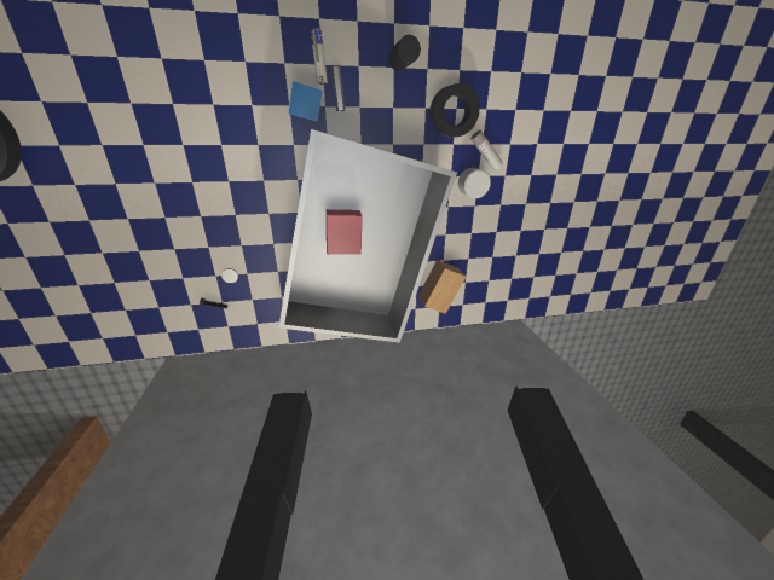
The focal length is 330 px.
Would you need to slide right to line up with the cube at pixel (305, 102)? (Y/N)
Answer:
N
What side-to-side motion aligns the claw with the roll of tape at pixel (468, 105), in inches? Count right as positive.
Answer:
3.4
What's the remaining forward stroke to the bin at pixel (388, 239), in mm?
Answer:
297
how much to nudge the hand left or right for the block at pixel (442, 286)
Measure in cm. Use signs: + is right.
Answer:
6.8
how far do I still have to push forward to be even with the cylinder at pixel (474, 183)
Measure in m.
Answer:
0.308
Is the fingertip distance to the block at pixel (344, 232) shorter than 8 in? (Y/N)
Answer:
N
